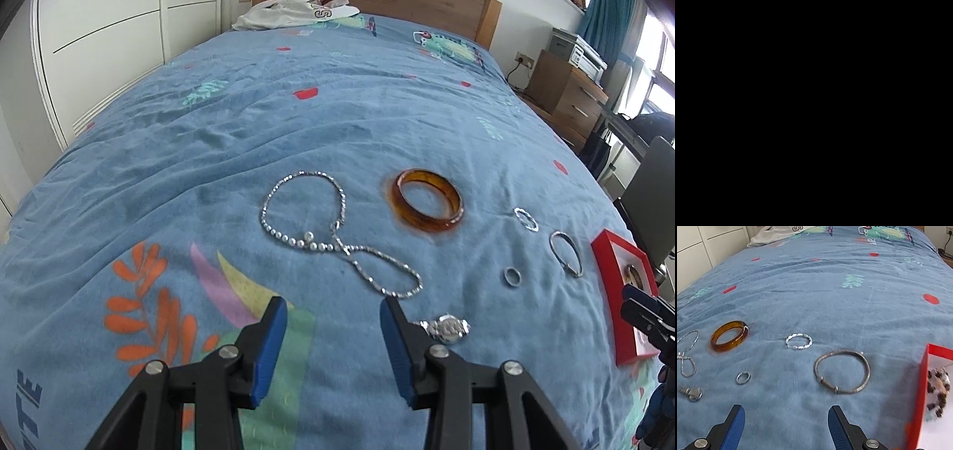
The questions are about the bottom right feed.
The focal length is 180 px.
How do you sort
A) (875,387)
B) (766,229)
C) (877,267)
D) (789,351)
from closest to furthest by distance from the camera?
(875,387) < (789,351) < (877,267) < (766,229)

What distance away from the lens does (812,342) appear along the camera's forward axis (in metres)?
0.26

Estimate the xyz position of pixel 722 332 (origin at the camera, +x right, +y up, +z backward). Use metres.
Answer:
(-0.178, 0.015, -0.314)

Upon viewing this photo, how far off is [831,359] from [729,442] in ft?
0.58

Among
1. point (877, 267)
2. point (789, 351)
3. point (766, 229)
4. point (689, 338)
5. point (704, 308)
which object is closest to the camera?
point (789, 351)

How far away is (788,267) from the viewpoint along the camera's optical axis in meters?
0.56

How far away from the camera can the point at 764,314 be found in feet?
1.10

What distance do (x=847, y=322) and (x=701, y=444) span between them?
267 mm

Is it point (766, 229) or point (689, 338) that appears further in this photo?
point (766, 229)

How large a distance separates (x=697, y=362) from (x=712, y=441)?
10.00 inches

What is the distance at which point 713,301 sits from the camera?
44.0 centimetres

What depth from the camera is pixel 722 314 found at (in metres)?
0.37

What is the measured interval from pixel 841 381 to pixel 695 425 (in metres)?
0.20

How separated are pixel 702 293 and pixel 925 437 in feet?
2.32

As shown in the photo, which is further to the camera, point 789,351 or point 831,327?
point 831,327

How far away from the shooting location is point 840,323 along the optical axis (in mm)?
292

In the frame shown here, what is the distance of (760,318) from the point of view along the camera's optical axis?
0.33 meters

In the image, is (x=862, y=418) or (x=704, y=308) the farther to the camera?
(x=704, y=308)

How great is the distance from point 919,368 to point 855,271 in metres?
0.36

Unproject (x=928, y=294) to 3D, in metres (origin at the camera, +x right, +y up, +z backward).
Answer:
(0.288, 0.118, -0.375)

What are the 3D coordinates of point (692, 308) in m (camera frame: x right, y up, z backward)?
(-0.364, 0.103, -0.446)

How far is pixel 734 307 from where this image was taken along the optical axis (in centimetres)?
38.5

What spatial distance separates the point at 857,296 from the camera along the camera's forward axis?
0.36 meters
